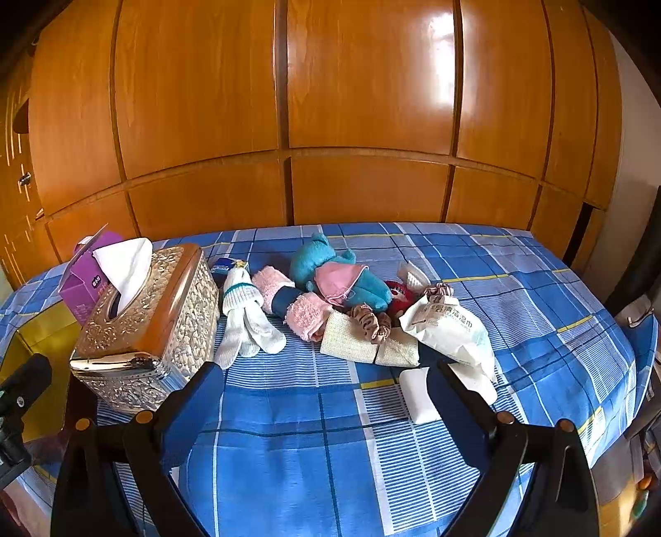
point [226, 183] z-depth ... 467 mm
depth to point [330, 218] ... 553 mm
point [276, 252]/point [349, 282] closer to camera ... point [349, 282]
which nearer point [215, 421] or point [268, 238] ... point [215, 421]
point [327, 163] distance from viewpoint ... 476 mm
